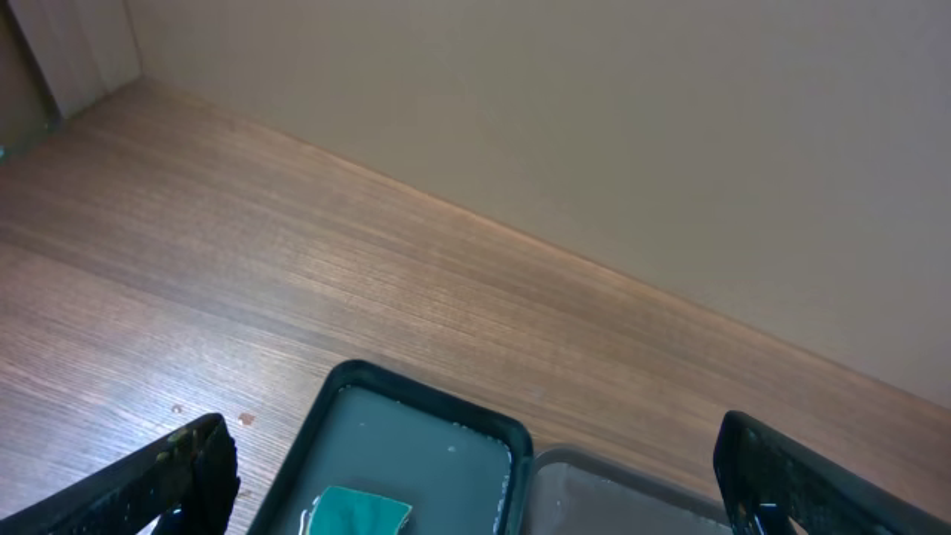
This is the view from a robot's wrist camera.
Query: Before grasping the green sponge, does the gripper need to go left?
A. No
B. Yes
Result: B
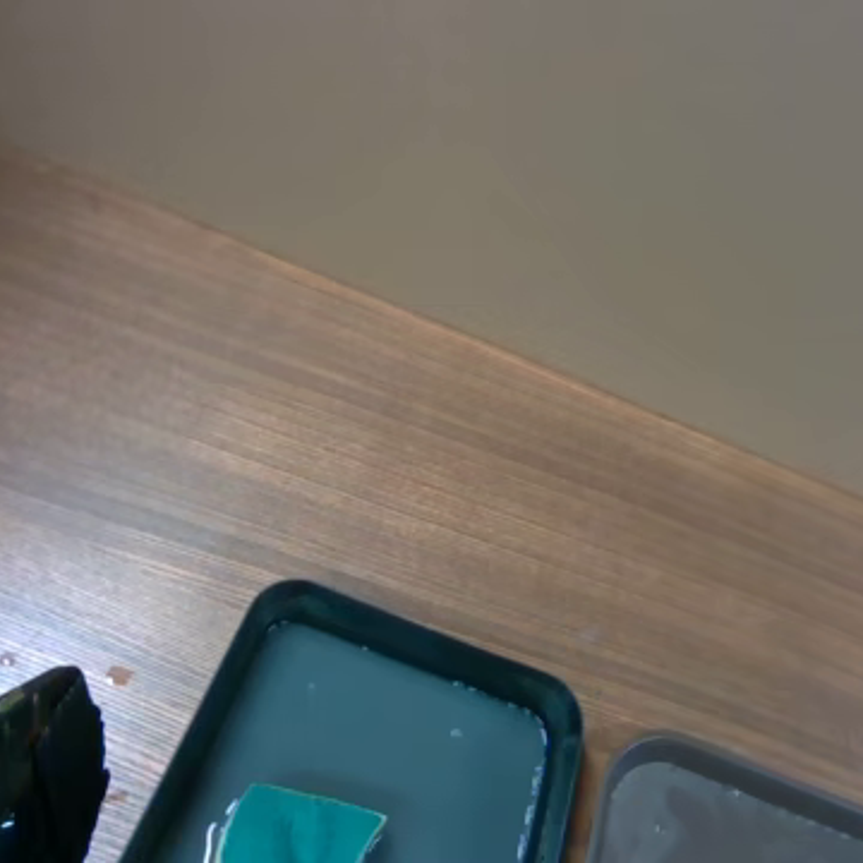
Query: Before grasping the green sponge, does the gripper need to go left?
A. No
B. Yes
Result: B
